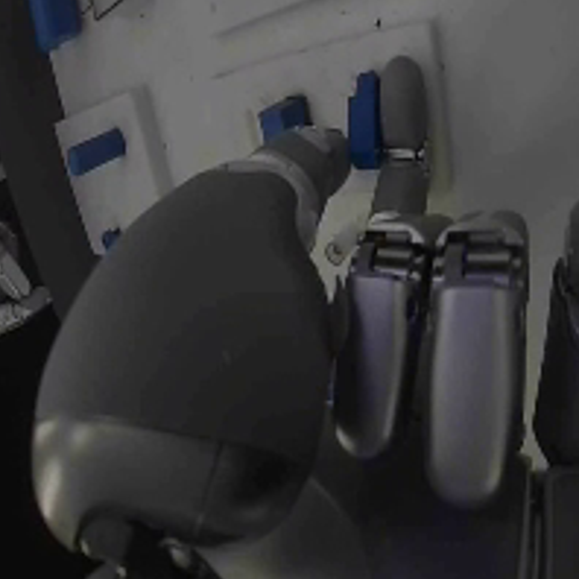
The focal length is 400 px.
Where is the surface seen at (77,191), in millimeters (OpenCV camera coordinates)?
(-191, -62, 327)

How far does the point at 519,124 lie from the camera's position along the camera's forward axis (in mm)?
118

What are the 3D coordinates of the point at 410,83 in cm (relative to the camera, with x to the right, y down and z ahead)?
(3.9, -5.2, 11.6)

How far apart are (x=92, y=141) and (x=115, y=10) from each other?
69mm

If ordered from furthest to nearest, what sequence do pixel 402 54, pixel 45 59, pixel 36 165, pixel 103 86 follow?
pixel 36 165 → pixel 45 59 → pixel 103 86 → pixel 402 54

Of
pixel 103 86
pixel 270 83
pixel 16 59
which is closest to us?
pixel 270 83

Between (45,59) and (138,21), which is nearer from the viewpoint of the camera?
(138,21)

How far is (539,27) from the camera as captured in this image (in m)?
0.10

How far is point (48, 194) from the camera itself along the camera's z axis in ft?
1.45

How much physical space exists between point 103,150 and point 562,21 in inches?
9.83

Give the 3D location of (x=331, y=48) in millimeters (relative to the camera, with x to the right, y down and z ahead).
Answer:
(15, -72, 137)

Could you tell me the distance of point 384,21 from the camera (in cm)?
12.9

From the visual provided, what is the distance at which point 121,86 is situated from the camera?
0.803 ft

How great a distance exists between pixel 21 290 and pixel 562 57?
0.35 m

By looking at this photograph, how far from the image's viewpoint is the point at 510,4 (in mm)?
101

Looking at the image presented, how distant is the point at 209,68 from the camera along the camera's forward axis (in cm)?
19.0

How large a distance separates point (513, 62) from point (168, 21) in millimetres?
177

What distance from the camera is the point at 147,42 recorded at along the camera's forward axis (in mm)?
211

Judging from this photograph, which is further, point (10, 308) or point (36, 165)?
point (36, 165)

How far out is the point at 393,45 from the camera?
12.3 centimetres

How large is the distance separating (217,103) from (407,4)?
0.10 m

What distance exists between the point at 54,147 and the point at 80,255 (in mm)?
108

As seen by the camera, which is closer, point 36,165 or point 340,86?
point 340,86
